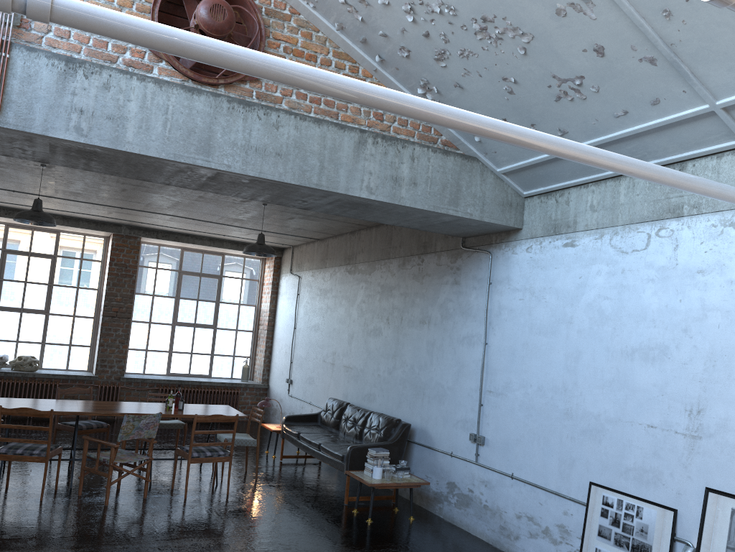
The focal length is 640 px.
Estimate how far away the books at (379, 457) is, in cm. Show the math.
Edge pixels: (366, 457), (390, 458)
True span ≈ 28.2 cm
Span in the image = √((390 − 366)² + (458 − 457)²) = 24 px
Distance from the camera = focal length × true span / span in the image = 640 × 28.2 / 24 = 752.0 cm
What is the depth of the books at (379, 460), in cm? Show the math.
Edge pixels: (366, 461), (389, 462)
True span ≈ 27.6 cm
Span in the image = √((389 − 366)² + (462 − 461)²) = 23 px
Distance from the camera = focal length × true span / span in the image = 640 × 27.6 / 23 = 768.0 cm
